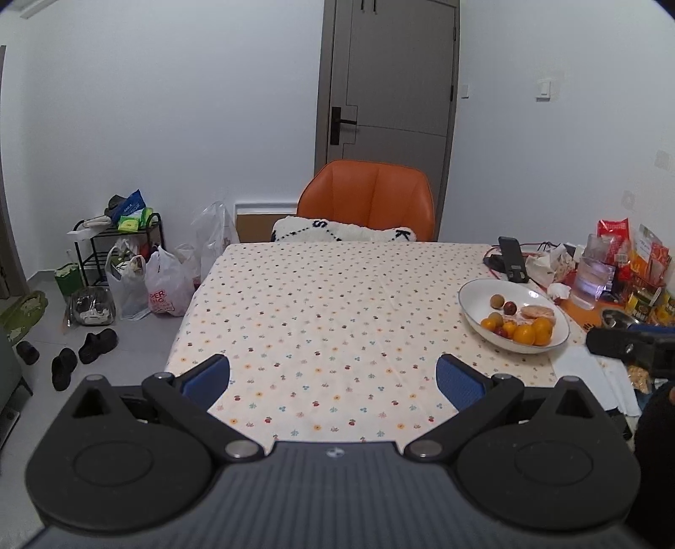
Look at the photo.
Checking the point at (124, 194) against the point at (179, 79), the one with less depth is the point at (179, 79).
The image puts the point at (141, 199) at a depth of 1.69 m.
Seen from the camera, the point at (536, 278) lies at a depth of 0.64 m.
